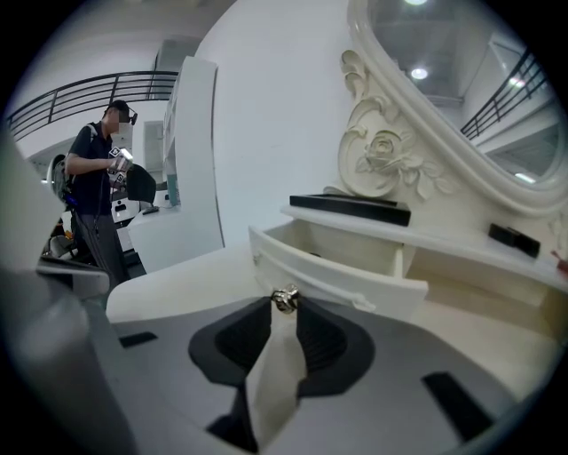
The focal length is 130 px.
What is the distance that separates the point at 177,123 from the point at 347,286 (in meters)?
1.096

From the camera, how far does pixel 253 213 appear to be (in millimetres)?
588

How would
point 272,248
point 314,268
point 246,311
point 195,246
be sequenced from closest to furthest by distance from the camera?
point 246,311 → point 314,268 → point 272,248 → point 195,246

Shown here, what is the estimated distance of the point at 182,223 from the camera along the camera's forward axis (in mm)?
757

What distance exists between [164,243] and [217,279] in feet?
2.720

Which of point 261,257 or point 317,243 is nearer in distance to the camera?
point 261,257

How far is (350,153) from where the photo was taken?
0.702ft

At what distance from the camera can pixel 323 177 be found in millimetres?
315

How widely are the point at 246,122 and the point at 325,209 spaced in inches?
22.95

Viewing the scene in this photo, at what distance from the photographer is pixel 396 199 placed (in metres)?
0.185

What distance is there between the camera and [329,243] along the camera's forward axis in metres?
0.164

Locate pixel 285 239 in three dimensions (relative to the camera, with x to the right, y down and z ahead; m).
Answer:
(0.001, 0.015, 0.191)

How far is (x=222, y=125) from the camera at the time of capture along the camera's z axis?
25.21 inches

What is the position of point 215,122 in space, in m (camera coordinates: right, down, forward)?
(-0.470, -0.719, 0.702)

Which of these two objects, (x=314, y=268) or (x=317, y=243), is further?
(x=317, y=243)

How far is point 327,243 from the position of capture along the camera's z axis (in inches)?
6.57

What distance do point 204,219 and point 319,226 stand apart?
0.936 m
